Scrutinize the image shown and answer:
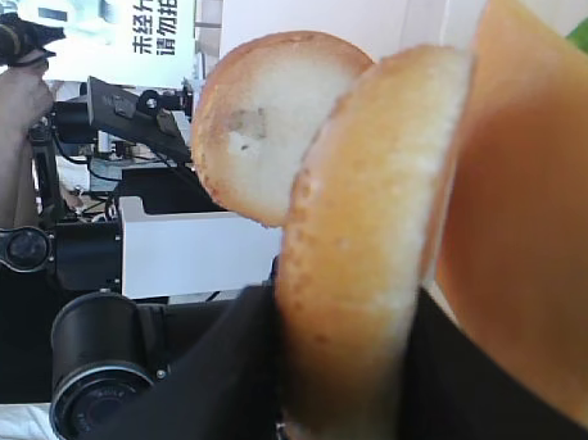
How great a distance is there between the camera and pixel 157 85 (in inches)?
107.52

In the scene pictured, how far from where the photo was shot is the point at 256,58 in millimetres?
267

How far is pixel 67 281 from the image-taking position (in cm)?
91.0

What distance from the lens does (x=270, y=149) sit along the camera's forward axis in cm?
28.3

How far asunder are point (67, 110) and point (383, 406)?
148.5 cm

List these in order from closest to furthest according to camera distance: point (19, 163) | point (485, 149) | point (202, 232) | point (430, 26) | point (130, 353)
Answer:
1. point (485, 149)
2. point (430, 26)
3. point (130, 353)
4. point (202, 232)
5. point (19, 163)

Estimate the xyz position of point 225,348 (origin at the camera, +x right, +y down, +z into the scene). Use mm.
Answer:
(-10, 19, 93)

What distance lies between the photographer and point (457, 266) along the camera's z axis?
17.6 centimetres

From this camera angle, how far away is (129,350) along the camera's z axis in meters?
0.398

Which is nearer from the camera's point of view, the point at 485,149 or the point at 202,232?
the point at 485,149

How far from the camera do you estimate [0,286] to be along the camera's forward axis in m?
0.883

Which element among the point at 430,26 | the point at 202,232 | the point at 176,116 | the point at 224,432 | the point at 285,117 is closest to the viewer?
the point at 224,432

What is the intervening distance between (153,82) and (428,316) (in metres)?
2.764

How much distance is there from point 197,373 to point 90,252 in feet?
2.843

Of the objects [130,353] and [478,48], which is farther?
[130,353]

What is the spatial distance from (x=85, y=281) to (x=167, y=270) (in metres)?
0.112

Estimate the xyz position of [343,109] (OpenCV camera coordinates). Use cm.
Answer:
(0.9, -2.0, 11.2)

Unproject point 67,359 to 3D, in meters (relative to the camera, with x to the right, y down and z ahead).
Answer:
(-0.139, 0.086, 0.401)

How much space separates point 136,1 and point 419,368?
273.2 cm

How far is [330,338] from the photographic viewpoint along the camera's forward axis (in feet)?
0.328

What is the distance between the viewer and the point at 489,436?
0.069 meters

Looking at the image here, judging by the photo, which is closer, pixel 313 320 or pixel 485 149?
pixel 313 320

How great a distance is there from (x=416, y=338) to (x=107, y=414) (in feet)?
1.073
